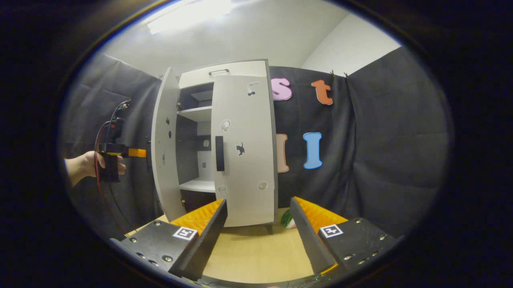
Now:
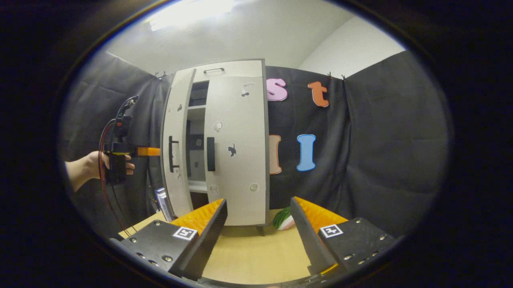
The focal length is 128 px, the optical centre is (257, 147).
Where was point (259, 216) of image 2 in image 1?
[268, 215]
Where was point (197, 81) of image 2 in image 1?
[203, 82]
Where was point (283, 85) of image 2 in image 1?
[287, 85]
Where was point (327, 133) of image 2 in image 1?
[333, 131]
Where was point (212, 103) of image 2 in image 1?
[218, 103]
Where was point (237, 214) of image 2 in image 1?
[245, 213]
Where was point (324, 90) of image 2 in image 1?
[327, 88]
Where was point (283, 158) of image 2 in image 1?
[290, 157]
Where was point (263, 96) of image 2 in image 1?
[269, 95]
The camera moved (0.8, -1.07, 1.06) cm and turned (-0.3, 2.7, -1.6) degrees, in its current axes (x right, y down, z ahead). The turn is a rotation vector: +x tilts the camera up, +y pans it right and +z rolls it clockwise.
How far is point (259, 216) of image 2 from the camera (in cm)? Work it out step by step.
Same point in image 1: (268, 215)
Lens distortion: too large to triangulate
Depth ≈ 52.8 cm
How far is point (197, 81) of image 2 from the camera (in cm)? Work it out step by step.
Same point in image 1: (203, 82)
Lens distortion: too large to triangulate
Depth ≈ 53.7 cm
